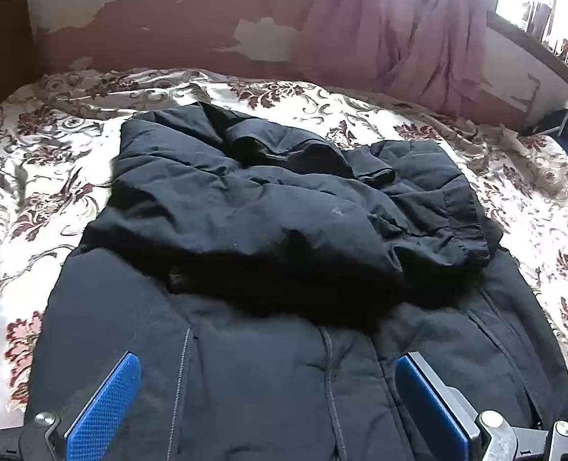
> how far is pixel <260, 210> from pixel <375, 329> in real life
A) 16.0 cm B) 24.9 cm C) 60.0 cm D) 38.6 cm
A)
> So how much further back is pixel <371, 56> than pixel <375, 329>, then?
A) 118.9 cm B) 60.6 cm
B)
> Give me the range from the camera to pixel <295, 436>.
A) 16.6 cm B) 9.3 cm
A)
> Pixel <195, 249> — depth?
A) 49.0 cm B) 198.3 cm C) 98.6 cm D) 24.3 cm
D)
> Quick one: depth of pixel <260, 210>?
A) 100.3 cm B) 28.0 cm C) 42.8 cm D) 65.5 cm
B)
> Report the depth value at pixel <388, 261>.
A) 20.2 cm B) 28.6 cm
B)
